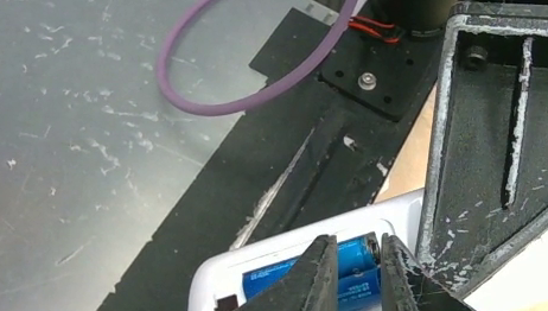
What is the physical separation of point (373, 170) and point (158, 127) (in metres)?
0.147

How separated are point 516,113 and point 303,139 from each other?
0.758ft

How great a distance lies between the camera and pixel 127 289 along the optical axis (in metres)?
0.317

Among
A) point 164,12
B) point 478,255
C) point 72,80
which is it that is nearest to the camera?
point 478,255

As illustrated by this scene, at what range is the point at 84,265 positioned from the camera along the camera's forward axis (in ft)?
1.061

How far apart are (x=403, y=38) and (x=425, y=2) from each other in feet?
0.130

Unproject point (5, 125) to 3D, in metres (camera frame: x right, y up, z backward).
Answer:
(-0.169, 0.019, -0.362)

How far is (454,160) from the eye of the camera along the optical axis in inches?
5.63

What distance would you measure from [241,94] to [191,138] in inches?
1.86

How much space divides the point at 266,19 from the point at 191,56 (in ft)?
0.211

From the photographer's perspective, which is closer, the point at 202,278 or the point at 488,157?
the point at 488,157

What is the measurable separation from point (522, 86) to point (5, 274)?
0.301 metres

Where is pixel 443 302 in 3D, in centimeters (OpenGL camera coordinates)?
(3.0, -2.6, -8.8)

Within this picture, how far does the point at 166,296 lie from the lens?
315 mm

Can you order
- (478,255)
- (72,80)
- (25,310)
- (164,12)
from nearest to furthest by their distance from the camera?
(478,255)
(25,310)
(72,80)
(164,12)

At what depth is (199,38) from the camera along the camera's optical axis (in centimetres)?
39.4

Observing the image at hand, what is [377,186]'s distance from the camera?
0.348 meters

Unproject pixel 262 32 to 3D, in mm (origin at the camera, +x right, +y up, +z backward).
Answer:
(-7, 93, -398)

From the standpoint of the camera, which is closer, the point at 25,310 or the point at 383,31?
the point at 25,310

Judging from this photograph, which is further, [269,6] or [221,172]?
[269,6]

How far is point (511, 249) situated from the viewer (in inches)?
5.12

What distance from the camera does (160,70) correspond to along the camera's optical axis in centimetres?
37.6

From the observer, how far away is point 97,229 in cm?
33.3
